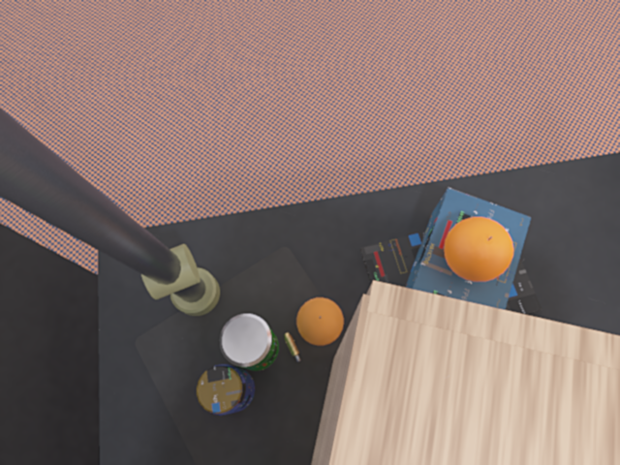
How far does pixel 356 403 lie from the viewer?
0.212 m

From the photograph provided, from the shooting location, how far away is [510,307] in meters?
0.691

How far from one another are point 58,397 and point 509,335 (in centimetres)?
78.5

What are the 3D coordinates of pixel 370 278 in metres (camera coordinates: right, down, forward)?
(0.096, 0.073, 0.710)

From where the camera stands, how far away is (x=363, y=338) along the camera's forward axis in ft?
0.728

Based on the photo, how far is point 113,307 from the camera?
2.336 feet

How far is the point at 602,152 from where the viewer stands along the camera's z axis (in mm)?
1651

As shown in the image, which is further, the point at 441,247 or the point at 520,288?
the point at 520,288

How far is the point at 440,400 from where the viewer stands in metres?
0.212

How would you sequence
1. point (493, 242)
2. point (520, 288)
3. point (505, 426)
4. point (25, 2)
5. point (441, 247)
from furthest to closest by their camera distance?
point (25, 2) > point (520, 288) > point (441, 247) > point (493, 242) > point (505, 426)

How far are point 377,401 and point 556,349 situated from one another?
0.091m

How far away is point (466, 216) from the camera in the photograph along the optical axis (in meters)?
0.637

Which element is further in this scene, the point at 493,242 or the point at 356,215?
the point at 356,215

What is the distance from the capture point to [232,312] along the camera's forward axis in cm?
70.3

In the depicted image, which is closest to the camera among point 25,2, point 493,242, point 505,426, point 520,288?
point 505,426

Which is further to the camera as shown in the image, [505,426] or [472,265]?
[472,265]

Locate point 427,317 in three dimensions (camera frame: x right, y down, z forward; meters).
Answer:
(0.059, 0.042, 0.224)

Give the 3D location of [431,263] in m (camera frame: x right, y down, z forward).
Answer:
(0.166, 0.042, 0.615)

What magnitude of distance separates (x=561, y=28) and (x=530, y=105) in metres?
0.413

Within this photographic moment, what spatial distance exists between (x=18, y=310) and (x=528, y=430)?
2.405ft

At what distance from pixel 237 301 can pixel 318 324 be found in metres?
0.148

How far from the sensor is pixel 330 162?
5.440 ft

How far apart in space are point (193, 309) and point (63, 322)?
0.310 meters
